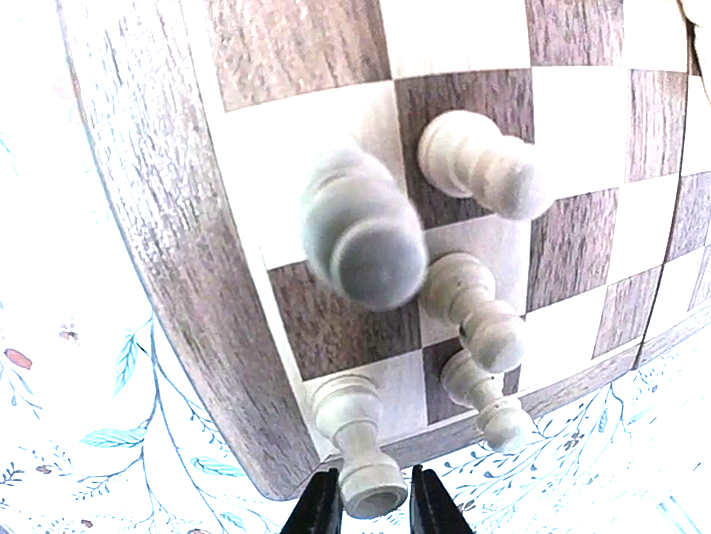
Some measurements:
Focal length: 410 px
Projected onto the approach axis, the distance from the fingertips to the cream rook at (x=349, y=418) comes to 6 mm.
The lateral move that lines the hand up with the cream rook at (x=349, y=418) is 6 mm to the left.
